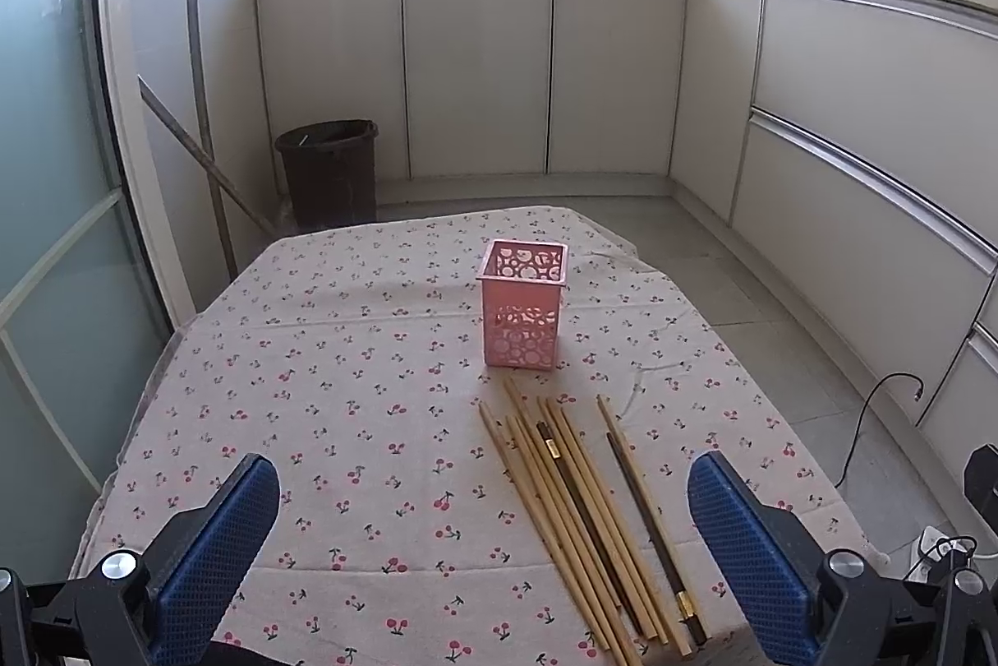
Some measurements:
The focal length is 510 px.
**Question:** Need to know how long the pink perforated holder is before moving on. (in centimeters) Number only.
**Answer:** 12.2

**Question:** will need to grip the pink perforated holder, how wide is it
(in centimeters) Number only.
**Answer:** 6.8

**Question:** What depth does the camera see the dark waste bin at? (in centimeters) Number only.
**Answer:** 108.0

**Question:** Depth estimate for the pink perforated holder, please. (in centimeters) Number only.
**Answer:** 45.9

